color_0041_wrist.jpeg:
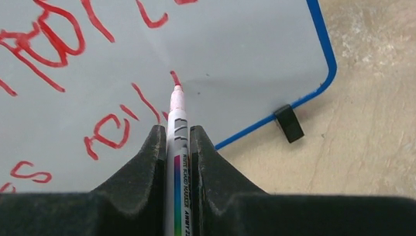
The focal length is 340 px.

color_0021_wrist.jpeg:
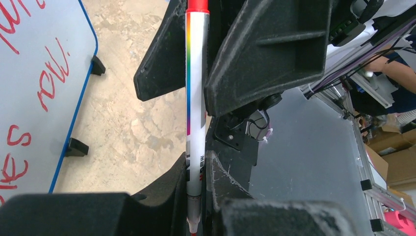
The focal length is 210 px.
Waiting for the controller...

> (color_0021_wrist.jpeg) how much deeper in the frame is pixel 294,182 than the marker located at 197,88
Roughly 384 mm.
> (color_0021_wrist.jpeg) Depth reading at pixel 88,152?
Roughly 296 mm.
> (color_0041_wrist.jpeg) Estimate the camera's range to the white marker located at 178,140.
Roughly 142 mm.
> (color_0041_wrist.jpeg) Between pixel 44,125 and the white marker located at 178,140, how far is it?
Roughly 110 mm.
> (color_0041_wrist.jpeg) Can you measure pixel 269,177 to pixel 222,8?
Roughly 142 mm.
